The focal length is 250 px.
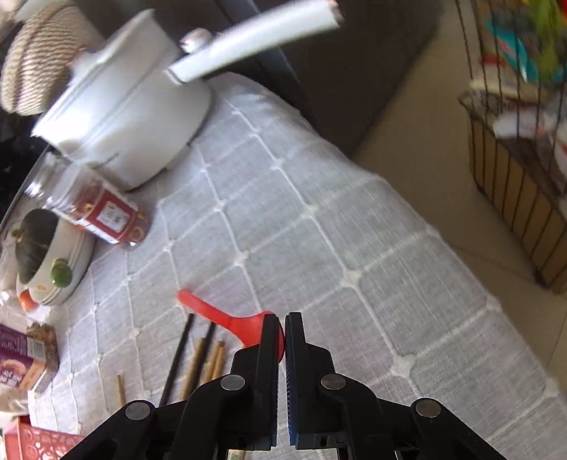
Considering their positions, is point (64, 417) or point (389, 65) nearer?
point (64, 417)

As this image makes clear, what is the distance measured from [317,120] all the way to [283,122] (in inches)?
8.69

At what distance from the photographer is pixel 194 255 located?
287 mm

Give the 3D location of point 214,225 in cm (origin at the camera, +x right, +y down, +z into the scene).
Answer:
(-6.8, -0.4, 29.3)

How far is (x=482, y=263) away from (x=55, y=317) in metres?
0.713

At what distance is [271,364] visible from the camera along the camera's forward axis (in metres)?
0.087

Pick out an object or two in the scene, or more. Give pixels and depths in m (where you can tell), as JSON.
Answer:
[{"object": "grey checked tablecloth", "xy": [321, 231], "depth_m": 0.236}, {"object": "red plastic spoon", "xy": [219, 314], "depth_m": 0.236}, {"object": "wire rack", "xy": [534, 169]}, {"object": "white pot", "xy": [129, 116], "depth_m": 0.303}, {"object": "dark squash", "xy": [41, 247], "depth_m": 0.317}]

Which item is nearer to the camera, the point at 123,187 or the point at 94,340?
the point at 94,340

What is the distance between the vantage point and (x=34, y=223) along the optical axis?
0.322 m

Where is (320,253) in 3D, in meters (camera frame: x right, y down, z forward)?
(0.028, 0.018, 0.227)

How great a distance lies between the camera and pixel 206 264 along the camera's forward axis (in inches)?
10.81

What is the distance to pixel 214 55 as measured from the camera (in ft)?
0.959

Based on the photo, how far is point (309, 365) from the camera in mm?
88

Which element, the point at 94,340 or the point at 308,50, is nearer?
the point at 94,340

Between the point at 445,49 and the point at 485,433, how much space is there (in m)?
1.049

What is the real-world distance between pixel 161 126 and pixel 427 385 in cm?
37.9

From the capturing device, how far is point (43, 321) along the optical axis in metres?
0.371

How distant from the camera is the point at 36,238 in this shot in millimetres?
316
